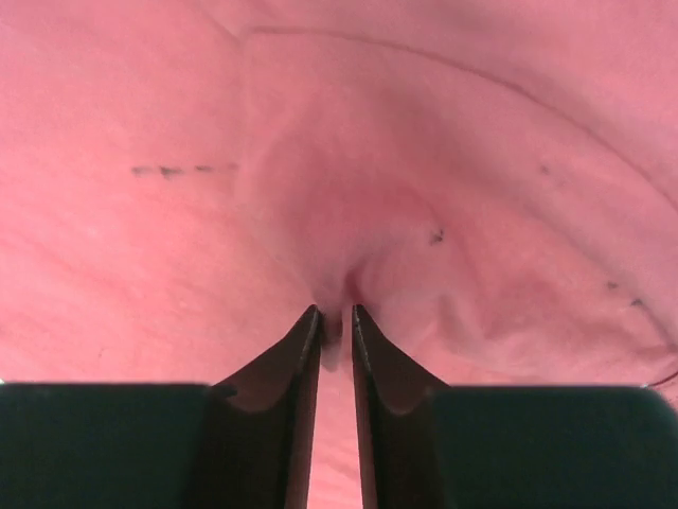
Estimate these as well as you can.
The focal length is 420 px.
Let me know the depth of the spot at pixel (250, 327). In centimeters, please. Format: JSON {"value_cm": 20.4}
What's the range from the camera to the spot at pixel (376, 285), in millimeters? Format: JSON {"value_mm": 156}
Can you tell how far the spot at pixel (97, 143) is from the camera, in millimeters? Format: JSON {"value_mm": 175}
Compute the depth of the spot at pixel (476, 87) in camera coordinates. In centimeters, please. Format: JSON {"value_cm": 14.5}
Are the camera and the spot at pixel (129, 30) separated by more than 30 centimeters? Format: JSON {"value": false}
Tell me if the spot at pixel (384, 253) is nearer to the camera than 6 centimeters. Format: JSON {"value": false}
